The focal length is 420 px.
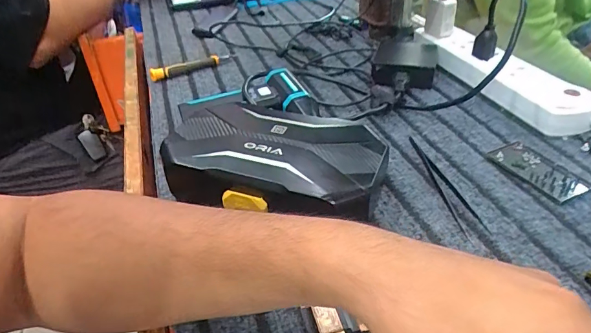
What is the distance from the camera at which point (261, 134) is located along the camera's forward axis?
1.185ft

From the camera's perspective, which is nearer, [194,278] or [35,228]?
[194,278]

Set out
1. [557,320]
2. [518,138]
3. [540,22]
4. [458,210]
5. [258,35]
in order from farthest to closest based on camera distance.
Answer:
1. [540,22]
2. [258,35]
3. [518,138]
4. [458,210]
5. [557,320]

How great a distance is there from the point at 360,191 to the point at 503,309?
6.00 inches

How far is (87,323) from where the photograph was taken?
0.859 feet

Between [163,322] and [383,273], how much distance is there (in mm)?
149

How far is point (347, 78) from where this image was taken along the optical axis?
1.784 ft

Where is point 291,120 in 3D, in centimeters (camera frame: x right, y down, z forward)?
(-0.4, -4.2, 37.7)

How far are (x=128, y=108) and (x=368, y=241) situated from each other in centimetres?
41.6

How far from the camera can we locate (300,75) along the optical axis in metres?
0.53

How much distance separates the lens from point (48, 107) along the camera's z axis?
862mm

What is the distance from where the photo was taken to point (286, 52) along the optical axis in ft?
1.98

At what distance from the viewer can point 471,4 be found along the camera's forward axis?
20.57 inches

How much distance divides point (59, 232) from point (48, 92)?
0.71 meters

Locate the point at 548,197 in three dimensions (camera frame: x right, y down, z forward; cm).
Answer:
(21.3, 2.6, 35.0)

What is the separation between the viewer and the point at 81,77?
33.45 inches

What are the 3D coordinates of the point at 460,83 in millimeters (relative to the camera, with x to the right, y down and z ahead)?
(205, -103, 514)

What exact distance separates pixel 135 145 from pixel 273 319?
0.27m

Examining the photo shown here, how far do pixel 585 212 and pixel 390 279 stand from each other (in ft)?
0.82

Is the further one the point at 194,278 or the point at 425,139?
the point at 425,139

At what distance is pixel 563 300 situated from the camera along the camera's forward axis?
16.6cm

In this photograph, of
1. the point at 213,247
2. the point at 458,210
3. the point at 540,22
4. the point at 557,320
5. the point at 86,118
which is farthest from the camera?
the point at 86,118

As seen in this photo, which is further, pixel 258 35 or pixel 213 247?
pixel 258 35
